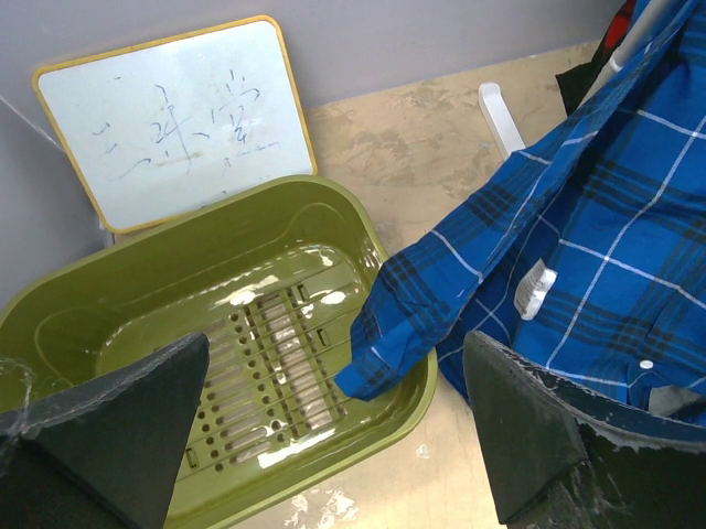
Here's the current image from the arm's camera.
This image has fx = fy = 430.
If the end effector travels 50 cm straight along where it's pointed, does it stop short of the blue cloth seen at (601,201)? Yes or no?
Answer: no
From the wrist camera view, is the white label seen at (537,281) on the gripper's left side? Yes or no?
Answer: no
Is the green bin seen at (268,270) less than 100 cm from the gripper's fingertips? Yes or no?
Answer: yes
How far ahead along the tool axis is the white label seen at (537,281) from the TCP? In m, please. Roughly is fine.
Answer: about 0.20 m
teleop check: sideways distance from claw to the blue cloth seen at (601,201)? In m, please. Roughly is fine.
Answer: 0.23 m right
